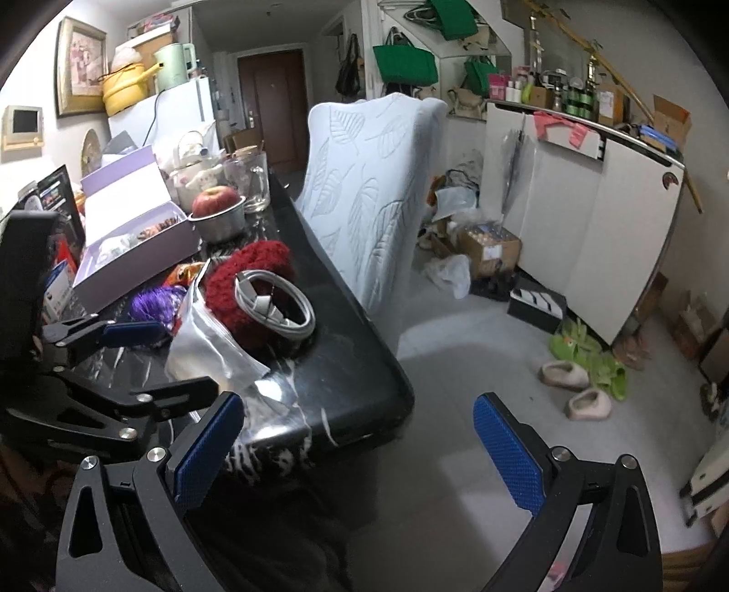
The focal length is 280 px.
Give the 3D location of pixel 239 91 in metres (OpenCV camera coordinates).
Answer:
(-1.571, -2.907, 2.628)

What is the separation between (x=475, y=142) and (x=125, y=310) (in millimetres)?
2303

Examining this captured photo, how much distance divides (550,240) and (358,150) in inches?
47.45

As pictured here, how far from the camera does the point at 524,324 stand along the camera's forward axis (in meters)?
1.208

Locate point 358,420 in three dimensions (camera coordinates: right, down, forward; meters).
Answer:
(0.000, 0.074, 0.180)

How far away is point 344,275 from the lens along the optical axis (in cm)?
50.2

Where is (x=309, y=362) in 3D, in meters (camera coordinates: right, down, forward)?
(-0.038, 0.041, 0.216)

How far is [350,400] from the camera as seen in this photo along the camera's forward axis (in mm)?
190

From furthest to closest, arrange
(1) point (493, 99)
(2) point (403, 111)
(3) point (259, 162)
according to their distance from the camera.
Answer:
1. (1) point (493, 99)
2. (3) point (259, 162)
3. (2) point (403, 111)

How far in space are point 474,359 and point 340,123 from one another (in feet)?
3.253

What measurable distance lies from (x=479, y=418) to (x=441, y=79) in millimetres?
2514

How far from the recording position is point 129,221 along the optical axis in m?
0.421

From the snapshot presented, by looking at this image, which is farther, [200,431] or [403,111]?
[403,111]

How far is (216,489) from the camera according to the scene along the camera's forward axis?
15.4 centimetres

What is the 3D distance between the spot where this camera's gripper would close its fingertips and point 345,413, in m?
0.064

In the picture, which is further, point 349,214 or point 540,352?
point 540,352

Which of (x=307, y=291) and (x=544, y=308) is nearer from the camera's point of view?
(x=307, y=291)

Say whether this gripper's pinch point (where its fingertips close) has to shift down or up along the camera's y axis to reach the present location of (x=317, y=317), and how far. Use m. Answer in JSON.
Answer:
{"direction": "up", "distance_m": 0.031}

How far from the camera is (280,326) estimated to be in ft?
0.691

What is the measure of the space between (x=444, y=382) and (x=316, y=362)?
91.3 cm

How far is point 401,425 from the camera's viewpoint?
0.188 metres

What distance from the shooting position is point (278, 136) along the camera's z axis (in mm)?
3265

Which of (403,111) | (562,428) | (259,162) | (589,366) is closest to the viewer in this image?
(403,111)

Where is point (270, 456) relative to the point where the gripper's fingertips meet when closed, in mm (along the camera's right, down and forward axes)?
(-59, 59, 32)

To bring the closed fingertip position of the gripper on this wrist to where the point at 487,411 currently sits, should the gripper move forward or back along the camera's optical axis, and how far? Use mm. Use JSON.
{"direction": "back", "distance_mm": 33}

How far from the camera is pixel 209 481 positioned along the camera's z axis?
7.2cm

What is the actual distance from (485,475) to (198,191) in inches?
43.77
